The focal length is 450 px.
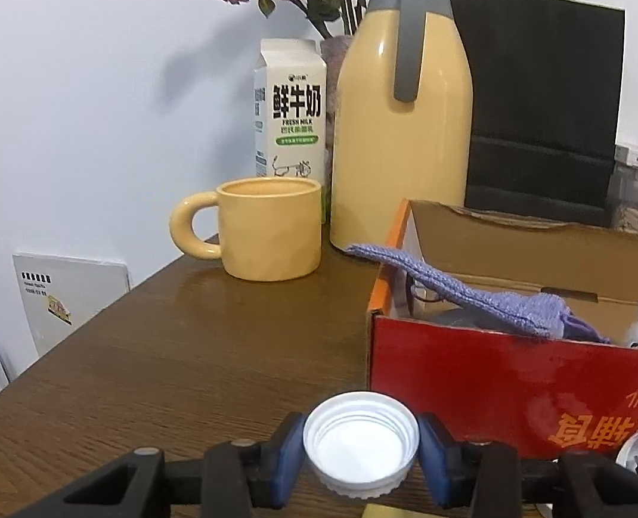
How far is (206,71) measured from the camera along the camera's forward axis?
69.4cm

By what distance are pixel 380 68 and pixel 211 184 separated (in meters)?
0.451

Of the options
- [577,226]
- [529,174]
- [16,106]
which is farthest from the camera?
[16,106]

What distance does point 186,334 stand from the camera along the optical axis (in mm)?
303

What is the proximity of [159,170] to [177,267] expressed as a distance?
0.422 meters

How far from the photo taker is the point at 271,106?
1.619 ft

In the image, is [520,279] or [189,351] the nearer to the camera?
[189,351]

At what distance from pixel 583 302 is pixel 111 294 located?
0.889m

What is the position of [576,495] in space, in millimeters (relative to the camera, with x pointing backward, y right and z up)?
(-66, 49, -45)

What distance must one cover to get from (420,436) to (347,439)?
0.022 meters

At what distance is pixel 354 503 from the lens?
0.545 ft

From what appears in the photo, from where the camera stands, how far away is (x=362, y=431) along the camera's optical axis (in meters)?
0.126

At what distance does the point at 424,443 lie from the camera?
0.118m

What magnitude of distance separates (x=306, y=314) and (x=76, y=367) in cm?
17.2

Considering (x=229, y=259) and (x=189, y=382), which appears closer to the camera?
(x=189, y=382)

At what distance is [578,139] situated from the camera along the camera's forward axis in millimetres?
463

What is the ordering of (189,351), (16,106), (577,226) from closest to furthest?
1. (189,351)
2. (577,226)
3. (16,106)

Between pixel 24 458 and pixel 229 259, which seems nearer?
pixel 24 458

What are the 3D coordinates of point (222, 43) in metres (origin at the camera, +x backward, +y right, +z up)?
(-0.671, -0.165, 0.360)

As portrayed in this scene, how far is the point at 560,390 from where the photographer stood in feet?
0.527

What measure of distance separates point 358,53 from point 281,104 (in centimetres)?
12.8

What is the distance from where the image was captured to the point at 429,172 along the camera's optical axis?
15.91 inches

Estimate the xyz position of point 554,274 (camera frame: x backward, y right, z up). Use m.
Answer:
(-0.364, 0.212, -0.010)
